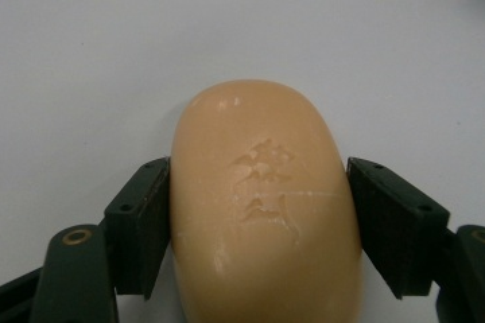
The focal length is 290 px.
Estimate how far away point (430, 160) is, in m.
0.12
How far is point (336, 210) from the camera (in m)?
0.08
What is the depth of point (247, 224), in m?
0.07
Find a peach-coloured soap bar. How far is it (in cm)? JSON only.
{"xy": [266, 238], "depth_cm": 7.3}
